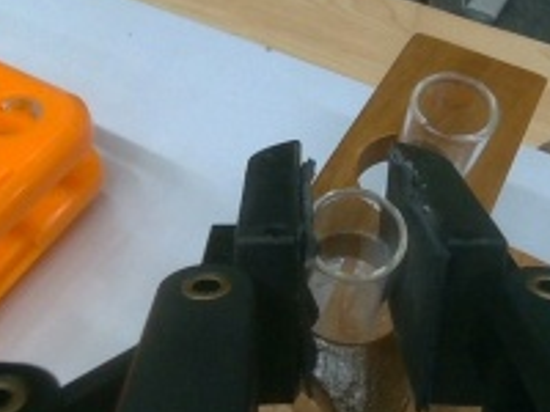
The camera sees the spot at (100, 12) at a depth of 29.6 cm.
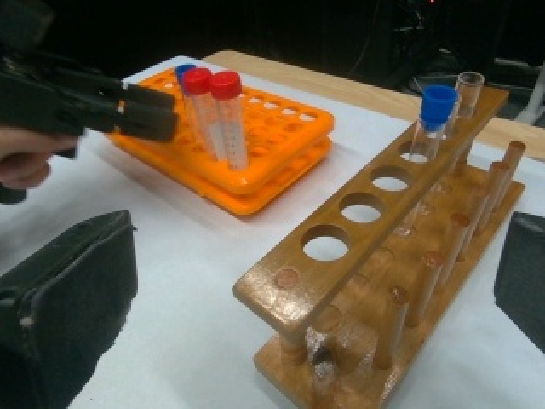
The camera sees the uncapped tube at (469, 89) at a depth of 22.4 cm.
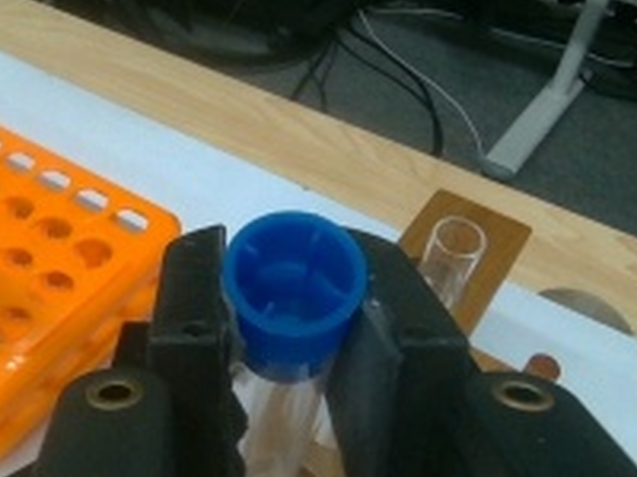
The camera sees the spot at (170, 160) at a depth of 39.0 cm.
